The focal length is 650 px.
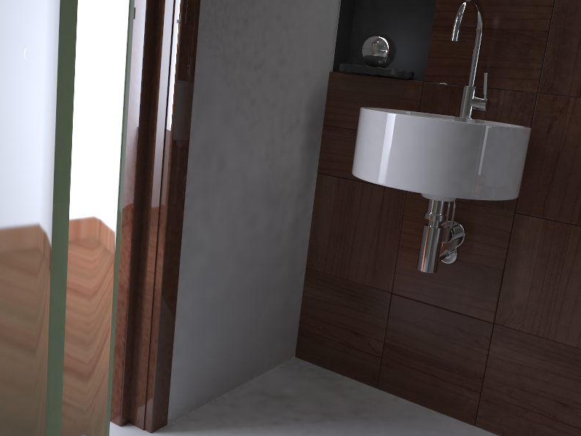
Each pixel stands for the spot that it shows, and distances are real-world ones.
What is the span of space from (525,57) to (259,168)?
76 centimetres

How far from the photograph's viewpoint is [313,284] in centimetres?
212

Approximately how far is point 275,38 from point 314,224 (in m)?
0.63

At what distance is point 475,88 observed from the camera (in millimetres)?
1689

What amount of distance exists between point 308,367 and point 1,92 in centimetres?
189

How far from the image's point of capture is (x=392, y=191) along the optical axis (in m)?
1.92

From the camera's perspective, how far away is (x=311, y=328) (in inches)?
84.3

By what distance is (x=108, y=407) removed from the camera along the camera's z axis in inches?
17.2

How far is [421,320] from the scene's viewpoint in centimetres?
191

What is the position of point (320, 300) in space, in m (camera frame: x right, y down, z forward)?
(0.10, 0.27, 2.11)

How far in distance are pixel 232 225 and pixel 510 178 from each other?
28.6 inches

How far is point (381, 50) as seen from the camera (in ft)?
6.02

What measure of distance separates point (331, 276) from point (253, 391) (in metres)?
0.43

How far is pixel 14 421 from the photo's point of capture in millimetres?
375

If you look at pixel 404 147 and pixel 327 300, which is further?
pixel 327 300

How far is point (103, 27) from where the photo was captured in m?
0.37

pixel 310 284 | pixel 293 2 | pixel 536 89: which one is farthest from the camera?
pixel 310 284

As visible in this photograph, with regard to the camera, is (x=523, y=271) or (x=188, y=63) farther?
(x=523, y=271)

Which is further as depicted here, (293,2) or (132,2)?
(293,2)

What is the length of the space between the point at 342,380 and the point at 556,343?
673mm

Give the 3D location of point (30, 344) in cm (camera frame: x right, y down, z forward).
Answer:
(-15, 7, 37)

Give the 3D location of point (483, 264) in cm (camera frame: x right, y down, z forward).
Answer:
(54, 13, 179)

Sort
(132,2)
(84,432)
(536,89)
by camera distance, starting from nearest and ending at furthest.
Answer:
(132,2), (84,432), (536,89)
